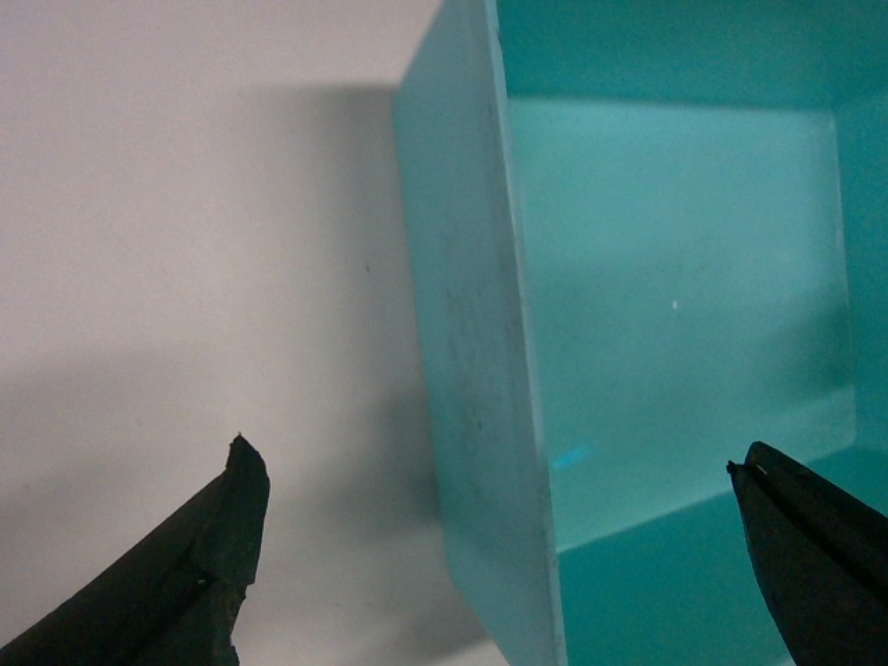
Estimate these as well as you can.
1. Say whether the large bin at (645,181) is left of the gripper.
no
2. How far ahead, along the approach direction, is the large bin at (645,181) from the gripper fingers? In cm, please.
Looks like 21 cm.
